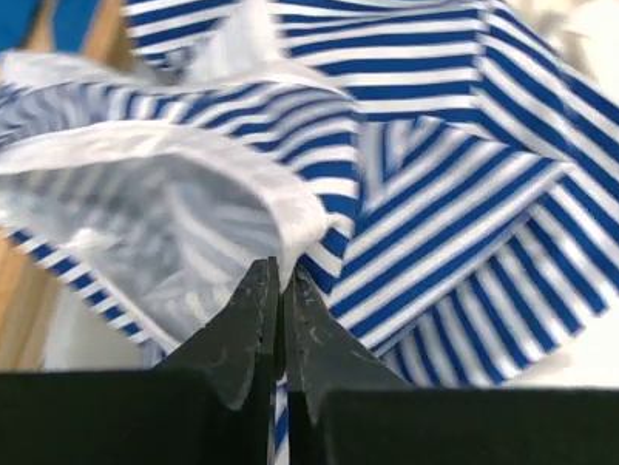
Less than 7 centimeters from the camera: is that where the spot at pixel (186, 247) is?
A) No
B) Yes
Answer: A) No
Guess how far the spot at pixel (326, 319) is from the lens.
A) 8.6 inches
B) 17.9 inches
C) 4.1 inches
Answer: C) 4.1 inches
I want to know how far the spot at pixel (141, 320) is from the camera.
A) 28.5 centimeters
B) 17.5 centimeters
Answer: B) 17.5 centimeters
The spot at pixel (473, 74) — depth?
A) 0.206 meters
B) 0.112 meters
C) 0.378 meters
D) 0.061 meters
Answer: A) 0.206 meters
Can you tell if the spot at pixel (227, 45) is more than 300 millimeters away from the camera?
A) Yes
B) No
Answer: B) No
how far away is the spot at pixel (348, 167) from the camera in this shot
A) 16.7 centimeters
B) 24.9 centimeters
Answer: A) 16.7 centimeters
